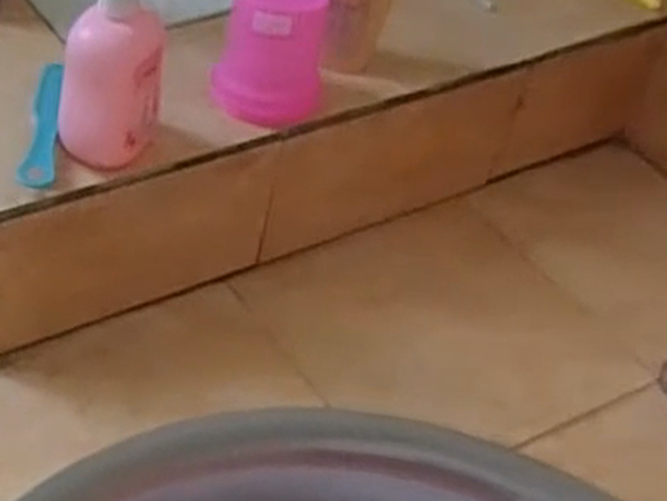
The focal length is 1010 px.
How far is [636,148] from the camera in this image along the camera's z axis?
4.176 feet

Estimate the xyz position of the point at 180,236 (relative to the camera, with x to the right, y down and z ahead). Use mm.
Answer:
(-141, -12, 910)

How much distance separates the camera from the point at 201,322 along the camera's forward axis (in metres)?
0.931

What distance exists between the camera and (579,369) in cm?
101.2

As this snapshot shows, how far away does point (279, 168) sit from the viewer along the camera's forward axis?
0.933 meters

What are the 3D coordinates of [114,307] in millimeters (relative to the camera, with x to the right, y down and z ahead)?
(-202, 53, 906)

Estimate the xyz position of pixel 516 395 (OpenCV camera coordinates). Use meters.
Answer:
(0.158, 0.134, 0.964)

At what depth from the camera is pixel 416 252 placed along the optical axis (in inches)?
42.88

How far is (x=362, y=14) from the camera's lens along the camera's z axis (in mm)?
950

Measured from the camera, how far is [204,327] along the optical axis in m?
0.928

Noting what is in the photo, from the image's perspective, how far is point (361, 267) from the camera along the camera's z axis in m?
1.051

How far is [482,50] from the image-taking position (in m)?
1.107

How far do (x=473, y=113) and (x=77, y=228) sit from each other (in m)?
0.441
